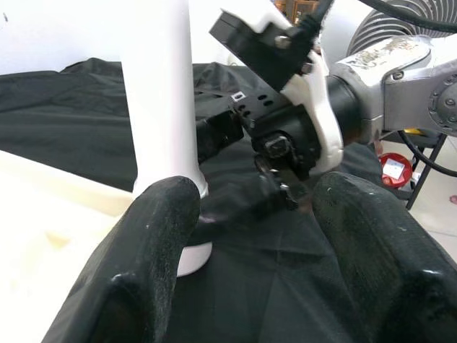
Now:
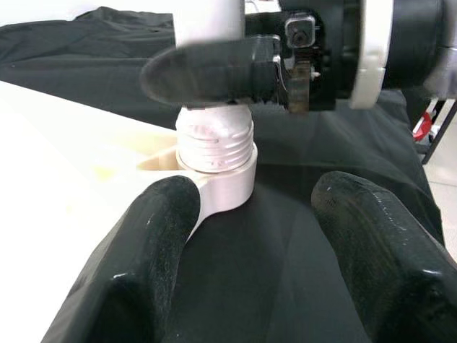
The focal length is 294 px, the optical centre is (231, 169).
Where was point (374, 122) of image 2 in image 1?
hidden
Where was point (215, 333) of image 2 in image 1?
out of view
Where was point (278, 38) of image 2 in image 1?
moved
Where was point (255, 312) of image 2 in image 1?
out of view
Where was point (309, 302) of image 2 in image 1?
out of view
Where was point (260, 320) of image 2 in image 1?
out of view
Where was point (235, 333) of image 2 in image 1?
out of view
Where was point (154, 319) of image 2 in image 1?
on the gripper
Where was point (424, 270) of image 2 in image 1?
on the gripper
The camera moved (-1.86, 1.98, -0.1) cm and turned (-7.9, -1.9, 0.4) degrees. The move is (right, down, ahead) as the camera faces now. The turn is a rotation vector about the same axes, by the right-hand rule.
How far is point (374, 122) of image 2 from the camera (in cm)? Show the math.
Match in image 1: hidden, so can't triangulate
Depth by eye ≈ 31.2 cm
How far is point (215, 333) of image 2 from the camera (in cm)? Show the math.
Match in image 1: out of view, so can't triangulate
Depth by eye ≈ 15.8 cm
